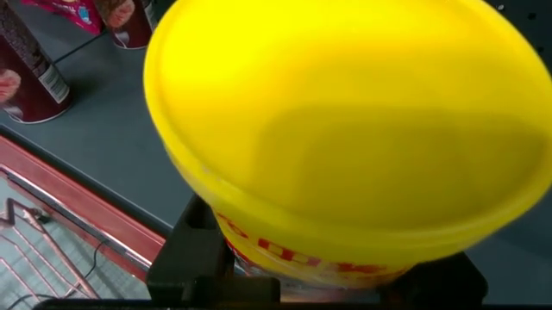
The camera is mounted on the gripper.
Operator: Tell me how far into the scene the point at (33, 269) sits, measured from the camera.
Robot: Around 106.8 cm
Operator: Guess how far the point at (89, 124) is from the lens.
Robot: Around 29.2 cm
Operator: Compute the norm of the vector from the point at (89, 124) to the point at (120, 213).
Robot: Around 11.4 cm
